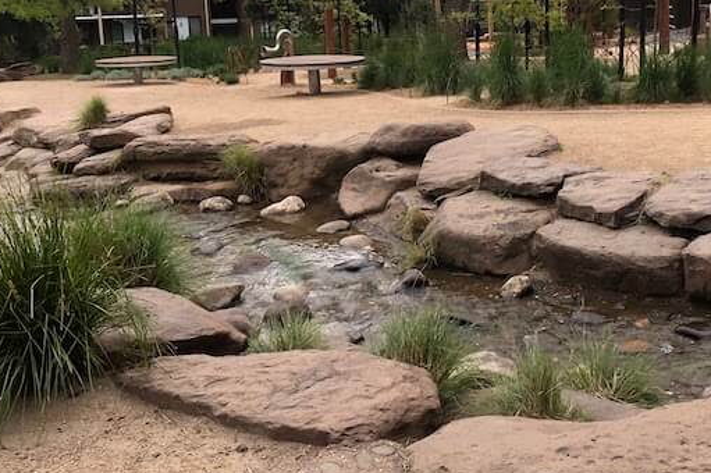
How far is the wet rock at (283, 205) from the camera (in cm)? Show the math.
Opposite edges: (260, 213), (305, 202)
Physical size ~ 37.7 cm
Apparent size = sqrt((305 - 260)**2 + (213 - 202)**2) = 46 px
Focal length ~ 950 px
Distance = focal length * physical size / apparent size = 950 * 37.7 / 46 = 778.6 cm
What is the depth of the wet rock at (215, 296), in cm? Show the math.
Opposite edges: (192, 298), (245, 289)
Physical size ~ 29.8 cm
Apparent size = sqrt((245 - 192)**2 + (298 - 289)**2) = 54 px
Distance = focal length * physical size / apparent size = 950 * 29.8 / 54 = 524.3 cm
